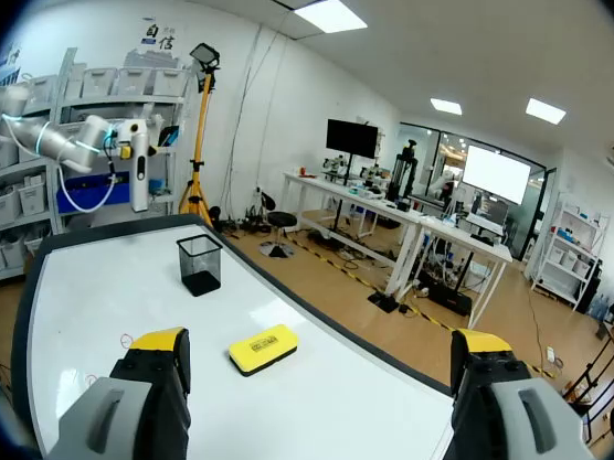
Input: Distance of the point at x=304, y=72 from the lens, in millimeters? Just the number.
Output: 2782
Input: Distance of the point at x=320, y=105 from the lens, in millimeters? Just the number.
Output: 3247
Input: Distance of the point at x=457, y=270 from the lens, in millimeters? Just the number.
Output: 2322
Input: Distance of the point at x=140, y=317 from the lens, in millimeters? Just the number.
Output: 327
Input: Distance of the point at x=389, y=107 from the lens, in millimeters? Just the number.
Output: 4698
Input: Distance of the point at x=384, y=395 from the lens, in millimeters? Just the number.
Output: 274
